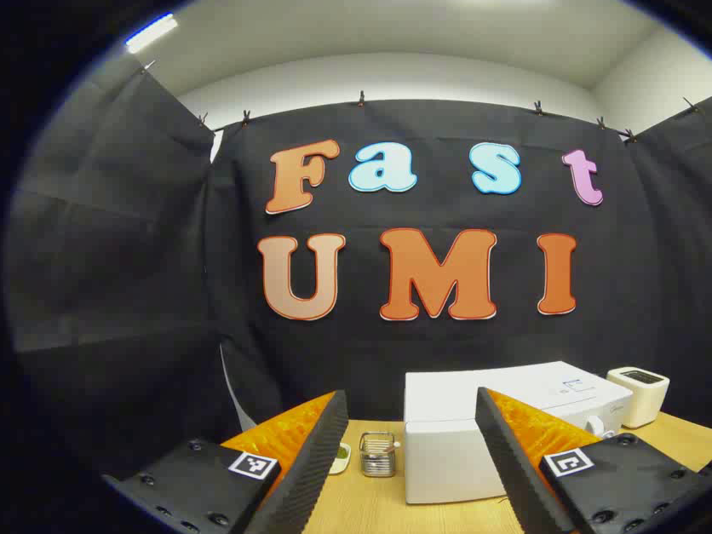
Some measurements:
Question: Where along the depth axis is the point at (346, 161), counting from the camera (m)?
Answer: 0.948m

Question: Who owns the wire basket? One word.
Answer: Unknown

Question: Length of the straight line joining the point at pixel (456, 443) and the point at (402, 126) (m)?
Answer: 1.120m

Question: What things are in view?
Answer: Colorful letters on a black curtain, a large white box-like object, a small wire basket, a small cream-colored device, a wooden table and two gripper fingers.

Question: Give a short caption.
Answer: Gripper facing a tabletop and letter-covered curtain

